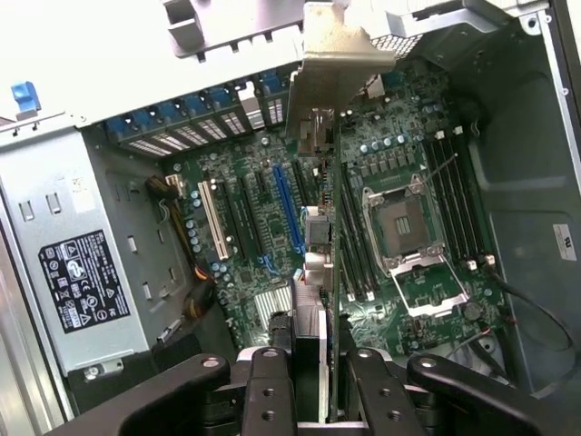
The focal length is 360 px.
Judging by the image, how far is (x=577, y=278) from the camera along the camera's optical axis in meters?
0.282

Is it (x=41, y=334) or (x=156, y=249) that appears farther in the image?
(x=156, y=249)

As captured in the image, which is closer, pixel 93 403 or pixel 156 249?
pixel 93 403

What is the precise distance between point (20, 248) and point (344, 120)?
0.311m

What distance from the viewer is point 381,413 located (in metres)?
0.077

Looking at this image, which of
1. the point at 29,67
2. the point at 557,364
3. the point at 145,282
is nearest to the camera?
the point at 145,282

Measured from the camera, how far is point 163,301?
0.304 meters

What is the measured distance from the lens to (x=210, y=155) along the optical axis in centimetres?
38.7

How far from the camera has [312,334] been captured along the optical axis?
123 mm

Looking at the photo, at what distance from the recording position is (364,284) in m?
0.392

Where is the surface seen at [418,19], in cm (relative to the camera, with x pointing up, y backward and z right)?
(14.6, -25.5, 9.3)

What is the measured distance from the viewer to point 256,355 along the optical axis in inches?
4.24

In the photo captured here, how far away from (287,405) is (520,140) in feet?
1.049

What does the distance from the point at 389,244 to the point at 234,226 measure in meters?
0.170

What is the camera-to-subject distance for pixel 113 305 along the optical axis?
25.2 cm

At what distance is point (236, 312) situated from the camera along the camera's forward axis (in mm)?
397

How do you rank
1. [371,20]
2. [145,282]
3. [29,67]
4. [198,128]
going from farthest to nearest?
1. [29,67]
2. [198,128]
3. [145,282]
4. [371,20]

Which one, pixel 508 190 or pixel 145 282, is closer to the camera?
pixel 145 282

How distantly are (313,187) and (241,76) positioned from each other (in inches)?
6.77

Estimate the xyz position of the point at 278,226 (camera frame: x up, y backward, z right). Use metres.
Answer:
(-0.004, -0.392, -0.012)

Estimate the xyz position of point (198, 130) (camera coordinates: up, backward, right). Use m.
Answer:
(0.082, -0.319, -0.082)

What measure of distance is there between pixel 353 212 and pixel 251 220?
0.111 m

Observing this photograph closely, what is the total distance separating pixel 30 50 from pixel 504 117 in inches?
19.79
